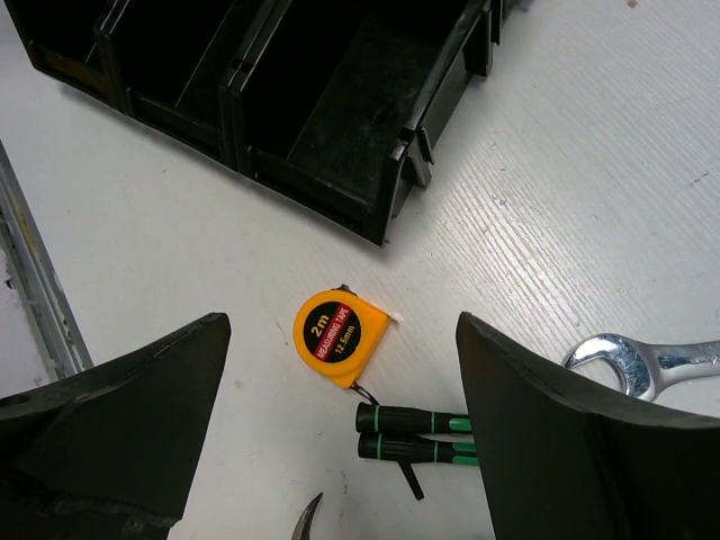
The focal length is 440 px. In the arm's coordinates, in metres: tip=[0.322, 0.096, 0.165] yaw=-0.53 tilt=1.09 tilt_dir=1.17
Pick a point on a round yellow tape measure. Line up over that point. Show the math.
Round yellow tape measure: pixel (339, 331)
Where the gripper would land: (406, 342)
Gap right in the picture ≈ -0.041 m
Gap up in the picture ≈ 0.007 m
Picture right, in the arm's axes = (cos(yaw), sin(yaw)) = (cos(-0.53), sin(-0.53)) = (0.863, -0.506)
Picture up, in the arm's axes = (-sin(yaw), cos(yaw)) = (0.506, 0.863)
Move = gap right × picture right + gap up × picture up = -0.041 × (0.863, -0.506) + 0.007 × (0.506, 0.863) = (-0.032, 0.027) m
Target = tip + move = (0.322, 0.096) + (-0.032, 0.027) = (0.290, 0.123) m
Length of the move = √((-0.032)² + 0.027²) = 0.042 m
Lined up before the move (within 0.02 m)? 0.042 ≥ 0.02, so no
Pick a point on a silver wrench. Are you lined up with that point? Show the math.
Silver wrench: pixel (648, 368)
Where the gripper would land: (406, 342)
Gap right in the picture ≈ 0.141 m
Gap up in the picture ≈ -0.016 m
Picture right, in the arm's axes = (cos(yaw), sin(yaw)) = (cos(-0.53), sin(-0.53)) = (0.863, -0.506)
Picture up, in the arm's axes = (-sin(yaw), cos(yaw)) = (0.506, 0.863)
Move = gap right × picture right + gap up × picture up = 0.141 × (0.863, -0.506) + (-0.016) × (0.506, 0.863) = (0.114, -0.085) m
Target = tip + move = (0.322, 0.096) + (0.114, -0.085) = (0.436, 0.011) m
Length of the move = √(0.114² + (-0.085)²) = 0.142 m
Lined up (within 0.02 m)? 0.142 ≥ 0.02, so no
